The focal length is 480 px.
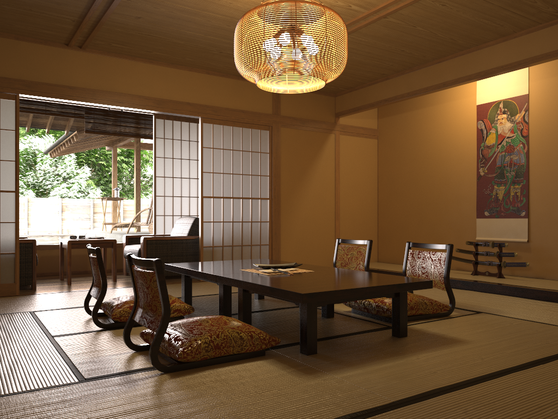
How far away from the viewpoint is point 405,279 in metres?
3.04

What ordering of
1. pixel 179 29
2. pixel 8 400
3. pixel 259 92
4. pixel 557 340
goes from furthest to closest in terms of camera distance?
pixel 259 92, pixel 179 29, pixel 557 340, pixel 8 400

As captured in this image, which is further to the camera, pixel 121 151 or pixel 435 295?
pixel 121 151

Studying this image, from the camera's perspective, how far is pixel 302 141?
21.3 ft

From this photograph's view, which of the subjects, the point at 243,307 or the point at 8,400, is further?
the point at 243,307

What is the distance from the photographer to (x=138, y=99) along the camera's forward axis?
5.27 meters

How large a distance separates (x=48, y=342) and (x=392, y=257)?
202 inches

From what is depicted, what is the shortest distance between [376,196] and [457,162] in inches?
57.1

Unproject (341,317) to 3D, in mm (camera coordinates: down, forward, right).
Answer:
(734, 3622, 468)

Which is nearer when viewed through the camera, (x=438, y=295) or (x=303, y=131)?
(x=438, y=295)

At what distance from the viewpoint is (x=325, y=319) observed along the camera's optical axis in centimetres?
354

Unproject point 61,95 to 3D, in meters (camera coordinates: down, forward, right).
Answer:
(-1.24, 4.86, -2.18)

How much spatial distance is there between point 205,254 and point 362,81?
4.07m

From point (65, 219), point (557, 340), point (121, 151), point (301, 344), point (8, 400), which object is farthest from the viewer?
point (121, 151)

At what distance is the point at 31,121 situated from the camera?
7626 mm

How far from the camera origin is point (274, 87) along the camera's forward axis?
372 centimetres

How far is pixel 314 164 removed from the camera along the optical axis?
6616mm

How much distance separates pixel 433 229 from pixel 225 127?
191 inches

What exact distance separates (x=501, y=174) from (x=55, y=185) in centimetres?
1468

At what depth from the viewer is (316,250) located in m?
6.63

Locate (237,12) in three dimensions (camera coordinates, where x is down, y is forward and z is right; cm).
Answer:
(-177, 414, -35)

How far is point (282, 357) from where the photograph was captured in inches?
101

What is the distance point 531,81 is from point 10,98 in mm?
5401
